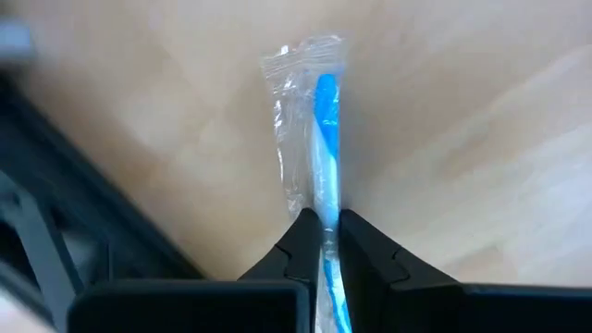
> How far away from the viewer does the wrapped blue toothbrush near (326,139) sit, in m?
Approx. 0.087 m
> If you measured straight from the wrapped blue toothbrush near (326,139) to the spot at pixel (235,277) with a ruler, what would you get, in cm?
Approx. 7.1 cm
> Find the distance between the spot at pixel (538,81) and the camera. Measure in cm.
Approx. 7.4 cm
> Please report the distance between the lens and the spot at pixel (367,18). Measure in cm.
Approx. 7.6 cm
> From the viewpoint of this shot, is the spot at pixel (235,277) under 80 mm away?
No
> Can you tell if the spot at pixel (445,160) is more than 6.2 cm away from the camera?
Yes
